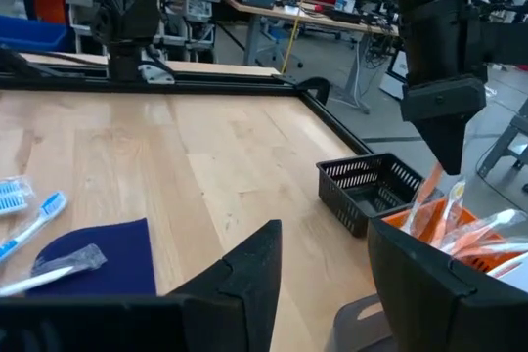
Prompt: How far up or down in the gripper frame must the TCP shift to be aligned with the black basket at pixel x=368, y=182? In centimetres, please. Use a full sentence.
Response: The up/down offset of the black basket at pixel x=368, y=182 from the tool axis, in the gripper frame, is 12.9 centimetres down.

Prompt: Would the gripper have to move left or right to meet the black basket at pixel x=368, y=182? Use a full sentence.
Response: The black basket at pixel x=368, y=182 lies to the gripper's right.

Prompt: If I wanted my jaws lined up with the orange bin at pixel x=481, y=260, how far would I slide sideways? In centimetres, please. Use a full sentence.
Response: Measured sideways from the fingers, the position of the orange bin at pixel x=481, y=260 is 21.1 centimetres to the right.

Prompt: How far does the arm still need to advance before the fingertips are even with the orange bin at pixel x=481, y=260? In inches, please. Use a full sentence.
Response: Projected onto the approach axis, the distance from the fingertips to the orange bin at pixel x=481, y=260 comes to 8.5 inches.

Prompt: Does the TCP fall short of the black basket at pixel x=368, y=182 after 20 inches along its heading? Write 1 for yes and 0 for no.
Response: 0

